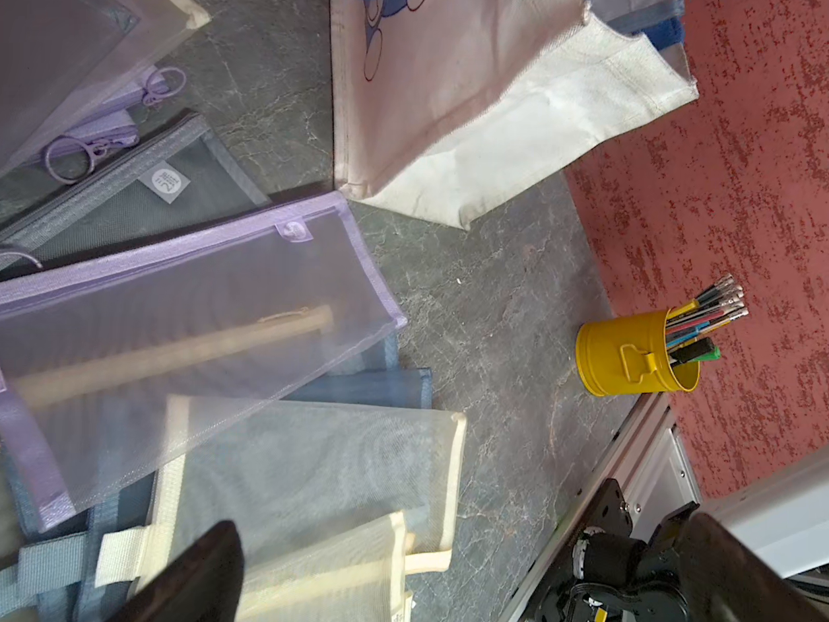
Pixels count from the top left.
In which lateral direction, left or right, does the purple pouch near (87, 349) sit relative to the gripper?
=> From what I can see, left.
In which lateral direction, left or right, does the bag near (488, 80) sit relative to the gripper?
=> From what I can see, right.
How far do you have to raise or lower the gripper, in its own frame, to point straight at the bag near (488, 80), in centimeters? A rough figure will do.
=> The gripper's vertical error to the bag near (488, 80), expressed in its own frame, is 7 cm up.
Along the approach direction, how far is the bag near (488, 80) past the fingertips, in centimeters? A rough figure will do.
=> Roughly 23 cm ahead of the tips.
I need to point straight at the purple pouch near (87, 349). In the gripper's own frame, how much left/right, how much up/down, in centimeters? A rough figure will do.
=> Shift 20 cm to the left and 5 cm down.
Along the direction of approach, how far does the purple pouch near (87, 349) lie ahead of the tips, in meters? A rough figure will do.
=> About 0.14 m along the axis.
